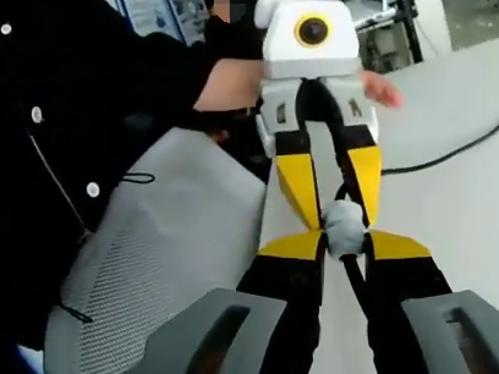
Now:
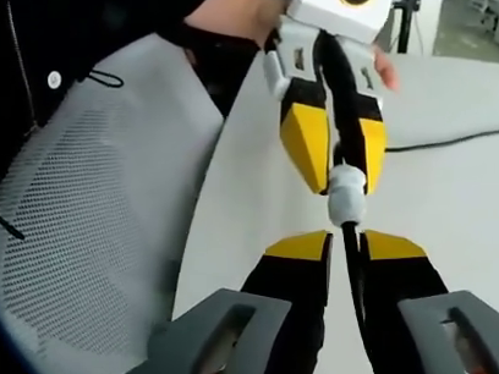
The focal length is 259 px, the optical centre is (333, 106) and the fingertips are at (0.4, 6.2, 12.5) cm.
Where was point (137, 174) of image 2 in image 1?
[193, 254]
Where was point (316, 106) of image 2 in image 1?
[301, 153]
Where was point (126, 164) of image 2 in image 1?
[180, 247]
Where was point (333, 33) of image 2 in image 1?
[314, 77]
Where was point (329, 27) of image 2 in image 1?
[307, 73]
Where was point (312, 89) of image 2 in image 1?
[295, 138]
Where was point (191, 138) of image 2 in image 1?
[239, 210]
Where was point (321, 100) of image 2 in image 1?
[305, 145]
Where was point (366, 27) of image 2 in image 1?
[340, 60]
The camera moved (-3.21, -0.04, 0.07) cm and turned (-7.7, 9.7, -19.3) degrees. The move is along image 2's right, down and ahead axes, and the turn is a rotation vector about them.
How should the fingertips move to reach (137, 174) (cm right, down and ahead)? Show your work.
Match in image 1: (193, 254)
Lens distortion: large, but it mostly cancels out here
Without the rotation = (193, 254) rotated by (7.7, -9.7, 19.3) degrees = (100, 163)
Shift in x = 100 - 137 = -37 px
Pixels from centre = 100 - 333 = -233 px
Depth = (focal length · move right - pixels from centre · move ahead) / shift = (259 · (-3.21) - (-233) · 0.07) / (-37) = (-831.39 - (-16.31)) / (-37) = -815.08 / (-37) = 22.0 cm
Right of the camera ≈ -21.8 cm
Down from the camera ≈ 7.5 cm
Offset = (right, down, depth) - fingertips = (-21.8, 7.5, 22.0) - (0.4, 6.2, 12.5) = (-22.2, 1.3, 9.5) cm
Is that point where the fingertips would close? no
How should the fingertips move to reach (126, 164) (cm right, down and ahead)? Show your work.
Match in image 1: (180, 247)
Lens distortion: large, but it mostly cancels out here
Without the rotation = (180, 247) rotated by (7.7, -9.7, 19.3) degrees = (87, 152)
Shift in x = 87 - 126 = -39 px
Pixels from centre = 87 - 333 = -246 px
Depth = (focal length · move right - pixels from centre · move ahead) / shift = (259 · (-3.21) - (-246) · 0.07) / (-39) = (-831.39 - (-17.22)) / (-39) = -814.17 / (-39) = 20.9 cm
Right of the camera ≈ -22.5 cm
Down from the camera ≈ 6.3 cm
Offset = (right, down, depth) - fingertips = (-22.5, 6.3, 20.9) - (0.4, 6.2, 12.5) = (-22.9, 0.1, 8.4) cm
Is that point where the fingertips would close? no
